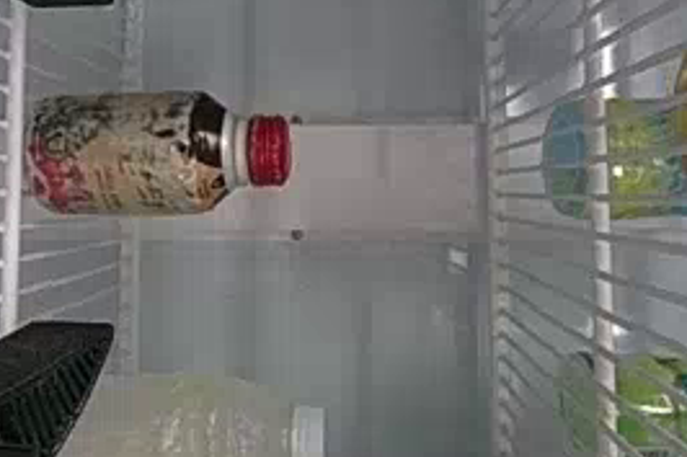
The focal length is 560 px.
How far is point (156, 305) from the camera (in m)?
0.440
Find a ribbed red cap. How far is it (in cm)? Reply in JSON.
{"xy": [269, 151], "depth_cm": 28.3}
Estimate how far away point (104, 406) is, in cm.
29.8
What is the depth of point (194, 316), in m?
0.440
